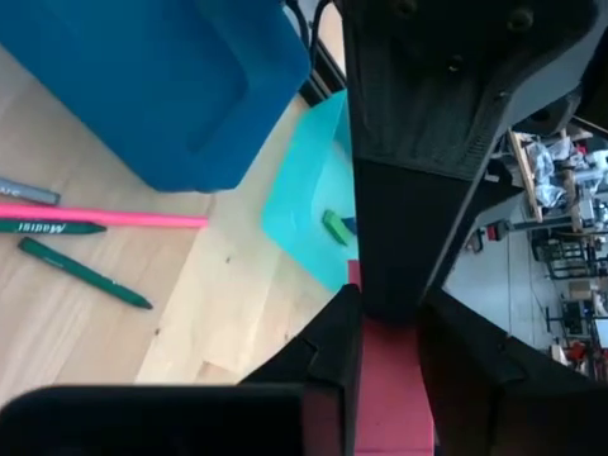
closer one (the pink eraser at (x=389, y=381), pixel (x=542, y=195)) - The pink eraser at (x=389, y=381)
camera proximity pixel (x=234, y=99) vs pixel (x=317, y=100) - Pixel (x=234, y=99)
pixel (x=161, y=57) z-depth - 13 inches
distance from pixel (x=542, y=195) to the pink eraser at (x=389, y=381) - 120 inches
